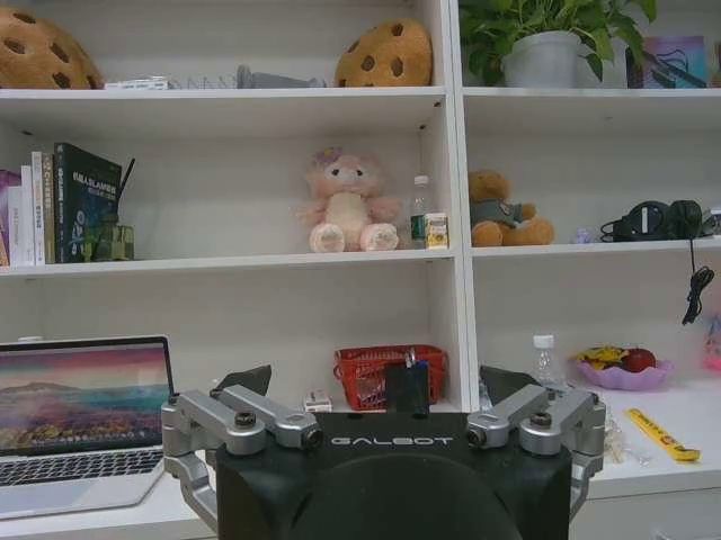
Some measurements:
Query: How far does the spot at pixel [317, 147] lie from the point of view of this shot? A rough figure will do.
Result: Roughly 114 centimetres from the viewpoint.
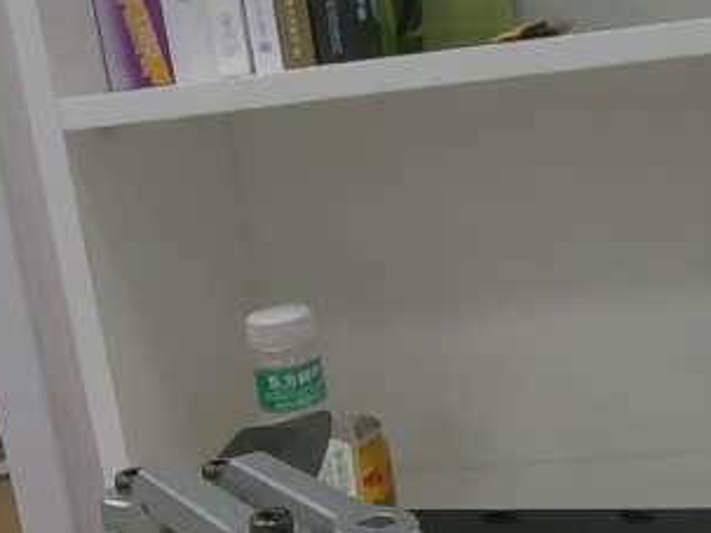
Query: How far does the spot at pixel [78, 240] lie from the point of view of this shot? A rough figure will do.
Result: Roughly 56 centimetres from the viewpoint.
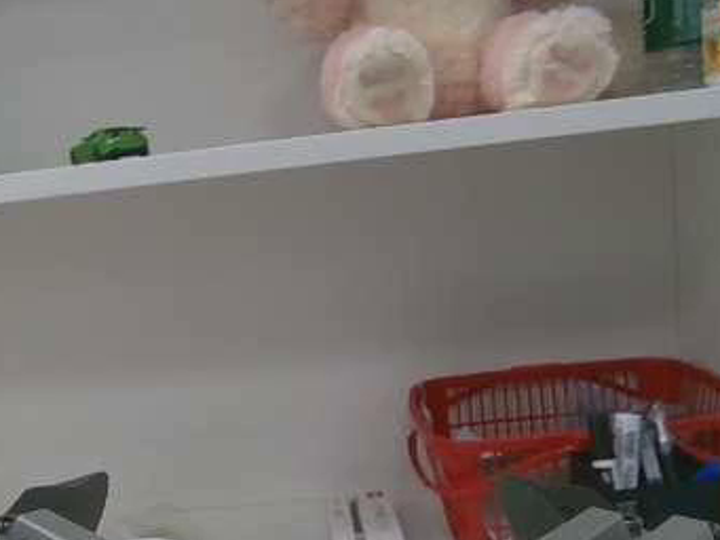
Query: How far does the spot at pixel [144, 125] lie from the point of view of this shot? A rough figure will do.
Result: Roughly 75 centimetres from the viewpoint.
